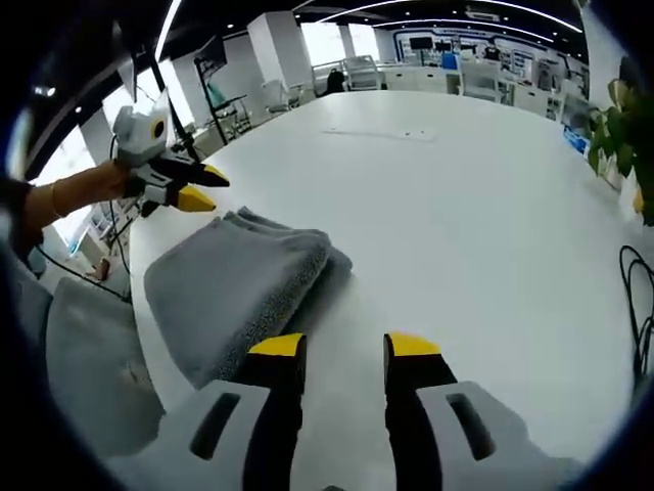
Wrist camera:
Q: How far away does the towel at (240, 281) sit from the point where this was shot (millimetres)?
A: 156 mm
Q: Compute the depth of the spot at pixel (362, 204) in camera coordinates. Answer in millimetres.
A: 267 mm
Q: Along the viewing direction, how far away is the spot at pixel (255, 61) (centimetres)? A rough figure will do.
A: 351 cm
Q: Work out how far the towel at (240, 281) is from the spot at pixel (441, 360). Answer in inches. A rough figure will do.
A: 6 in
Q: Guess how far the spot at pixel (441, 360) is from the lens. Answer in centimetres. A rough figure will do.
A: 7 cm
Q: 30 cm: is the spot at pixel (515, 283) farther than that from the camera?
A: No
